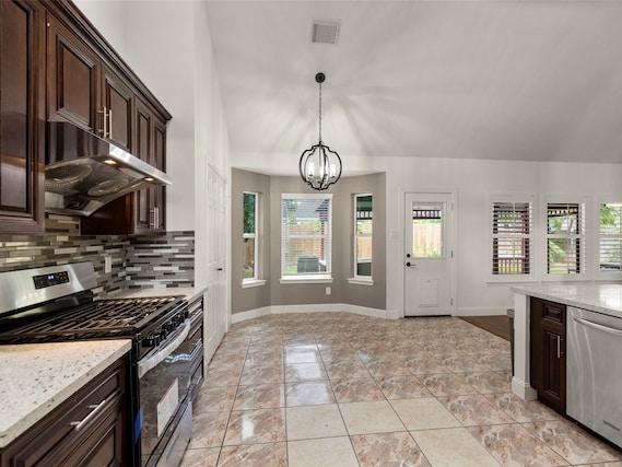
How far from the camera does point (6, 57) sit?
3.97ft

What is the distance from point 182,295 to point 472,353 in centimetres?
309

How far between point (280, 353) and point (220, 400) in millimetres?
1072

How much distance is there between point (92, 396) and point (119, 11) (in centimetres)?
293

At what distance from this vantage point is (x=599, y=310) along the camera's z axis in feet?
6.58

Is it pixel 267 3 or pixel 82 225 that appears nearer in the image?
pixel 82 225

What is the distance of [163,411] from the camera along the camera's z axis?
165 centimetres

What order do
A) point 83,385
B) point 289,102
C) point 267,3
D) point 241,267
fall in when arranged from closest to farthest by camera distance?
point 83,385 < point 267,3 < point 289,102 < point 241,267

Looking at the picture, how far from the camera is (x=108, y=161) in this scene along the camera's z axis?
5.27 ft

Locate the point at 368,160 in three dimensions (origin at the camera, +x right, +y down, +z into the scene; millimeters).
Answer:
(905, -1143, 5118)

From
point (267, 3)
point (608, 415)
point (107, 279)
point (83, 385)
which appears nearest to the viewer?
point (83, 385)

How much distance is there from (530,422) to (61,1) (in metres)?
3.63

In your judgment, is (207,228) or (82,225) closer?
(82,225)

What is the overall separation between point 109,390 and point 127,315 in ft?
1.82

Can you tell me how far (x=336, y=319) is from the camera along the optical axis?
5000 mm

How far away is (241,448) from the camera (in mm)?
2043

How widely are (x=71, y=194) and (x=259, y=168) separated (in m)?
3.22

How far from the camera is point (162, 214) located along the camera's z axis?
276 cm

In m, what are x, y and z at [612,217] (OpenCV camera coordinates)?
(5.17, -0.28, 5.57)

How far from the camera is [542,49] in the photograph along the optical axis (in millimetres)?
3571

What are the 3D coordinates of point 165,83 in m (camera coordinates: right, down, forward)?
(-1.22, -1.26, 2.78)

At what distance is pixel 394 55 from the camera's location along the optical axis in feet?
11.8

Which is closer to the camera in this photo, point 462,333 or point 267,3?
point 267,3
